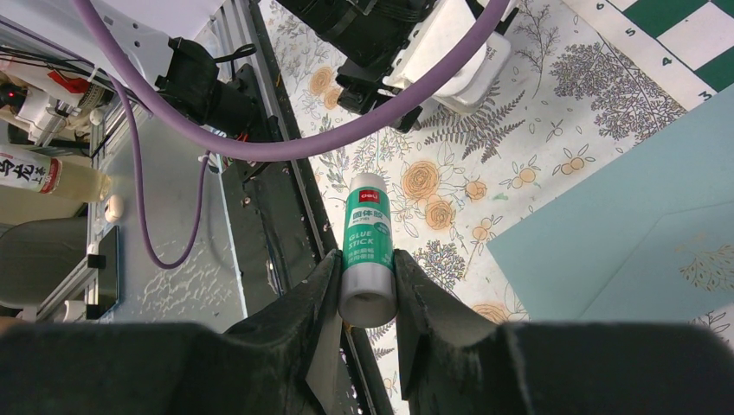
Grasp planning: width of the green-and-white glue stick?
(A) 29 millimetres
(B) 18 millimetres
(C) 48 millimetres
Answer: B
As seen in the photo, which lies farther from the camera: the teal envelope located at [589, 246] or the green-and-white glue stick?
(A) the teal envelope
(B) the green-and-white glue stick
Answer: A
